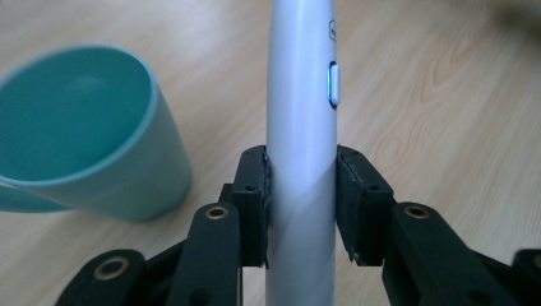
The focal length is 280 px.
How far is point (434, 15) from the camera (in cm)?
32.1
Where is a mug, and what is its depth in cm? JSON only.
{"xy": [92, 154], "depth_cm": 20.5}
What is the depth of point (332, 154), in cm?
9.3
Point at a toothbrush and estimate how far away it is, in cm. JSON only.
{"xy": [303, 78], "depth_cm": 8.9}
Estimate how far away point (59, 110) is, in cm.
17.0
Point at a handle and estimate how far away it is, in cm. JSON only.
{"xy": [19, 200], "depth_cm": 16.9}
